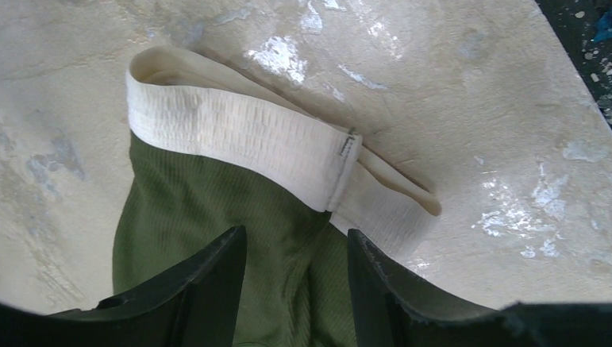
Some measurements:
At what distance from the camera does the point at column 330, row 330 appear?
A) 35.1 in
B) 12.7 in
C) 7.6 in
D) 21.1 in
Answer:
C
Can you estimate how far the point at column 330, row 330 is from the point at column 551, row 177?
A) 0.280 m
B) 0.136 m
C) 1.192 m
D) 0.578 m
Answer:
B
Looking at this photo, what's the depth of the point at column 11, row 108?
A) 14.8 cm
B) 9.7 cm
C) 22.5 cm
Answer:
C
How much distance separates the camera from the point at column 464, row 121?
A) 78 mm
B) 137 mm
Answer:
B
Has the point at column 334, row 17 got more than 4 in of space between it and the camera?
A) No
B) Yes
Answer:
B
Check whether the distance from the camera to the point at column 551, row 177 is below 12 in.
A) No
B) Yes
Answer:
B
